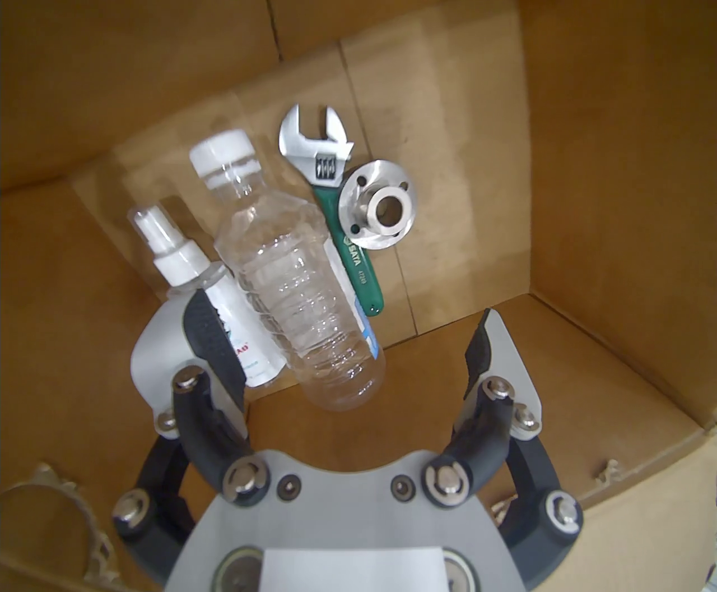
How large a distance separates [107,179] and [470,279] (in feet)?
0.92

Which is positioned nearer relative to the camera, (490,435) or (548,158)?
(490,435)

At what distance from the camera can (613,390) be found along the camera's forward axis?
16.5 cm

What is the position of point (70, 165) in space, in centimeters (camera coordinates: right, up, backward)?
(-16.0, 7.8, -14.1)

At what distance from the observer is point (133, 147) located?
0.503 ft

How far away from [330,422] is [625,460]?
7.36 inches

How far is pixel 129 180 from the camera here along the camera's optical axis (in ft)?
0.52

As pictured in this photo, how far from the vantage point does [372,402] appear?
215 millimetres

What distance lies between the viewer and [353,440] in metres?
0.20

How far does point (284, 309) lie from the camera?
150 mm

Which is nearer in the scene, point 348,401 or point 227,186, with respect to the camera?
point 227,186

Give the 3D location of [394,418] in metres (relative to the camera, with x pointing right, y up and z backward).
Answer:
(0.035, -0.089, -0.199)

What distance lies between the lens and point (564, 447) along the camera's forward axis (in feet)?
0.50

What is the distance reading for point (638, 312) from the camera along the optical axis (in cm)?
15.6

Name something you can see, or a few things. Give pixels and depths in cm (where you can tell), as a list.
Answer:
- white spray bottle [184,263]: 16.2 cm
- metal flange [381,204]: 17.2 cm
- clear plastic bottle [297,281]
- green-handled wrench [320,163]: 16.6 cm
- box walls [589,197]: 16.3 cm

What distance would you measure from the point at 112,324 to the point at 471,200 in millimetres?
259

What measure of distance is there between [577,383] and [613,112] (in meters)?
0.17
